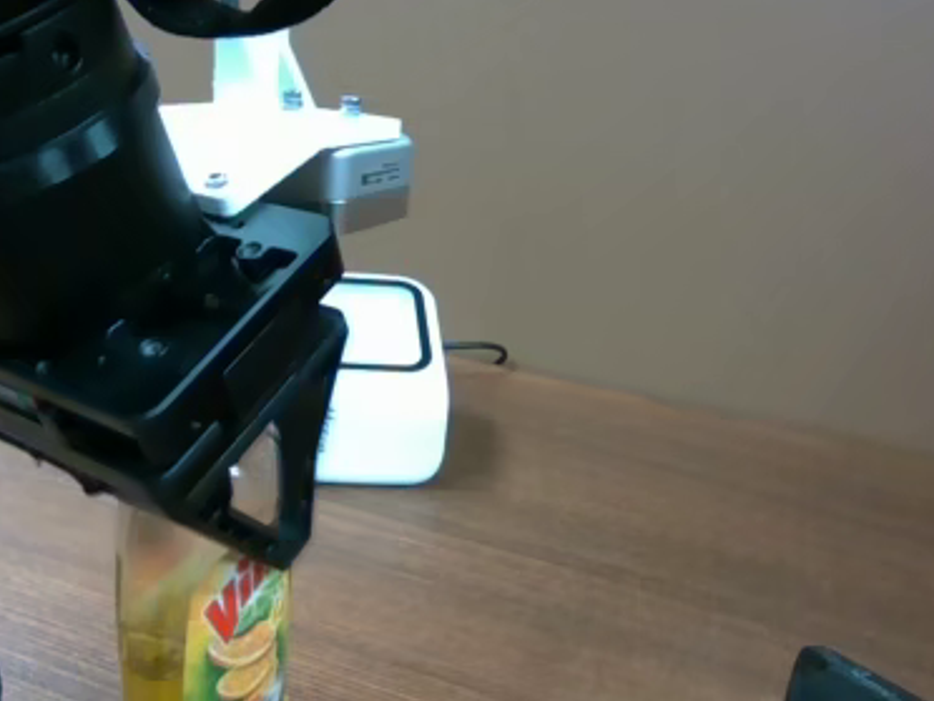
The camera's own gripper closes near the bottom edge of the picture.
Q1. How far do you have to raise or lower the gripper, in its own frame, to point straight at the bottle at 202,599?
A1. Down by 8.2 centimetres.

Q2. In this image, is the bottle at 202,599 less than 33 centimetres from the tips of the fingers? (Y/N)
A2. Y.

